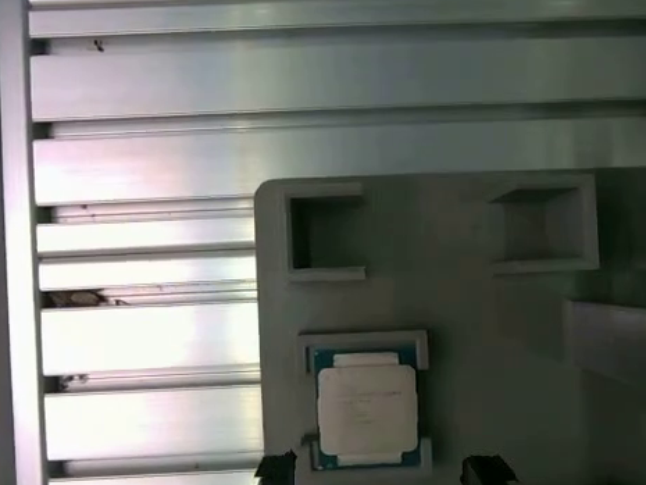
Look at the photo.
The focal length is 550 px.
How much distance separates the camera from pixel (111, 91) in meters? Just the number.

0.267

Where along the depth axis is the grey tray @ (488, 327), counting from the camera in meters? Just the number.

0.251

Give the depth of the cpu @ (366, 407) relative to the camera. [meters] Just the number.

0.235

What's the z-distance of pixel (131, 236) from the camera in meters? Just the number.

0.264

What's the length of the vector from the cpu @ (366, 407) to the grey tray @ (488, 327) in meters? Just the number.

0.068

